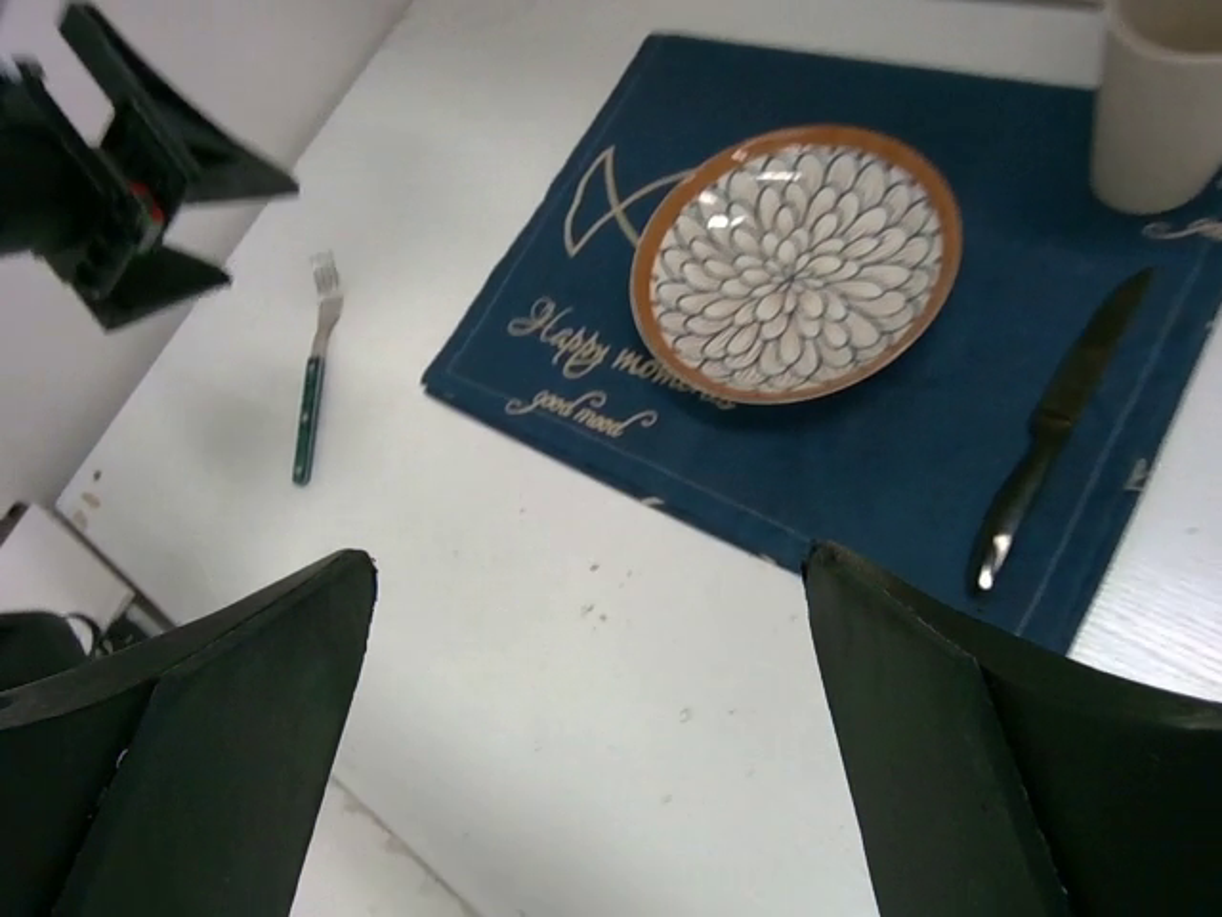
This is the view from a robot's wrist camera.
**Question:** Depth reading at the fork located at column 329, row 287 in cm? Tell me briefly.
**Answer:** I'd estimate 67.7 cm.

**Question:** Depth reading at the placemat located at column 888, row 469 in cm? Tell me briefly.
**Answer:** I'd estimate 43.8 cm.

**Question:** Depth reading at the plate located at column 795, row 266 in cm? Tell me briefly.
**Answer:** I'd estimate 50.3 cm.

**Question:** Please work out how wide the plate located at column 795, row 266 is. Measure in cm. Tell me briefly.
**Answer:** I'd say 20.6 cm.

